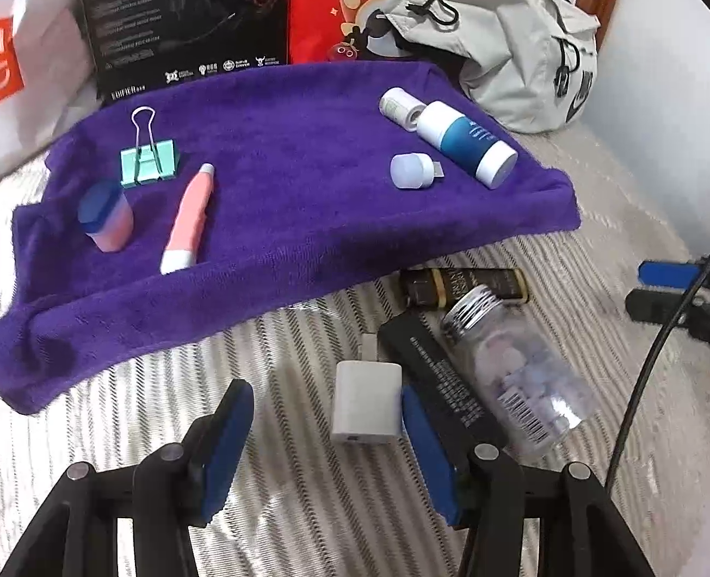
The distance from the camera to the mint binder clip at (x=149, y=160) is 18.5 cm.
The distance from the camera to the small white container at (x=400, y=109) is 24.1 cm.
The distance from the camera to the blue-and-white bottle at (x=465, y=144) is 21.5 cm.
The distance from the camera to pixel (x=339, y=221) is 18.9 cm.
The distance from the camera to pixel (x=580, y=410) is 11.5 cm.
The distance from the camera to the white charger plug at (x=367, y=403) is 11.5 cm.
